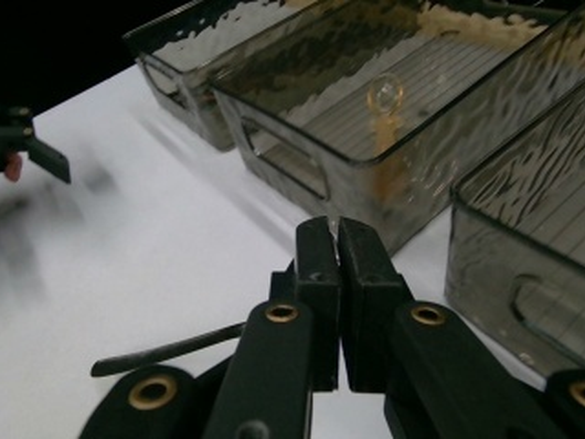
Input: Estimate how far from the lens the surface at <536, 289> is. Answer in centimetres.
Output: I'd say 14.1 centimetres.
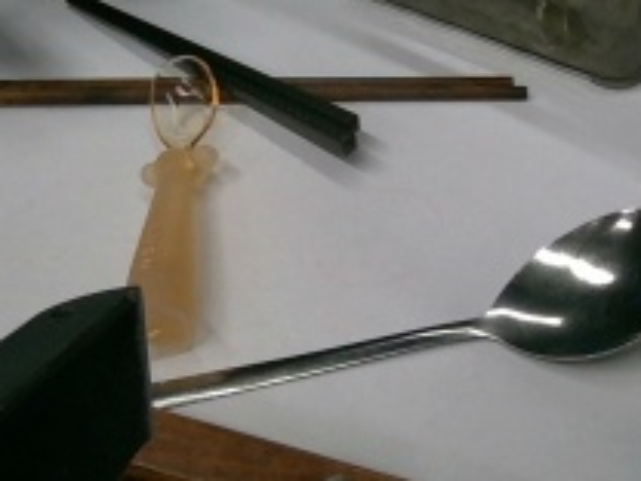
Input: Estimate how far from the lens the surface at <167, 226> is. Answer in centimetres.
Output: I'd say 20.6 centimetres.
